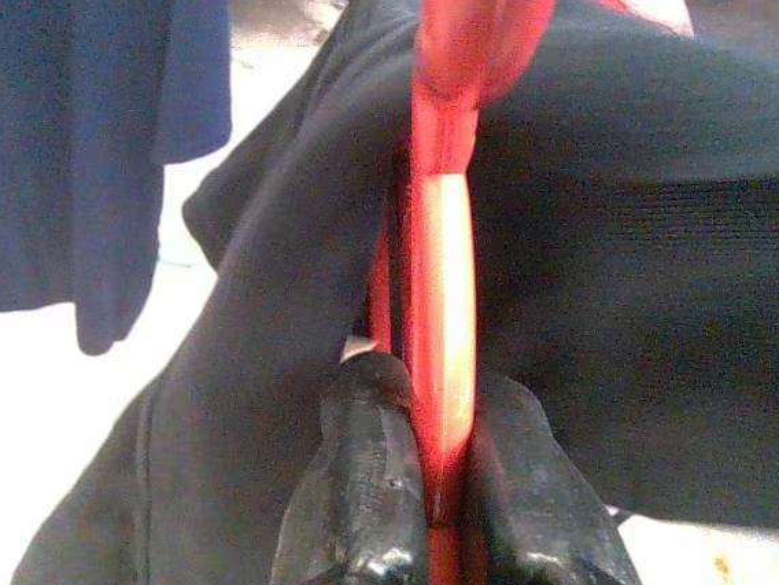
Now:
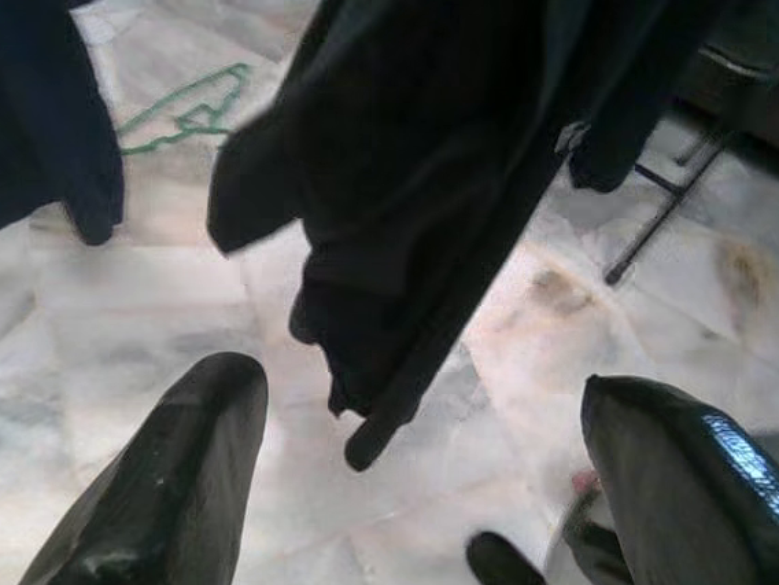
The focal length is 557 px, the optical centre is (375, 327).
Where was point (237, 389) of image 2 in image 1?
on the gripper
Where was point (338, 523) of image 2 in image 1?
out of view
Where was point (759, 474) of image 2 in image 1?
on the gripper
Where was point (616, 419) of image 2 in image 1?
on the gripper
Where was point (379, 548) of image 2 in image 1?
out of view
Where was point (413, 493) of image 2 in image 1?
out of view
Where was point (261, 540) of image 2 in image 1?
out of view
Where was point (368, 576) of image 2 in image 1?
out of view
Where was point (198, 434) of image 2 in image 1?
on the gripper
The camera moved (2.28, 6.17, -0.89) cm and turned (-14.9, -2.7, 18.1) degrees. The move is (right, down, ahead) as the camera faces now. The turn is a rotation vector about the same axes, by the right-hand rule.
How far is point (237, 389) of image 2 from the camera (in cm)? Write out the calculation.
Same point in image 1: it moves with the camera, so can't triangulate
Depth by eye ≈ 8.3 cm
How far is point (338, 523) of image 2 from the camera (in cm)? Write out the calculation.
Same point in image 1: out of view, so can't triangulate
Depth by eye ≈ 75.3 cm
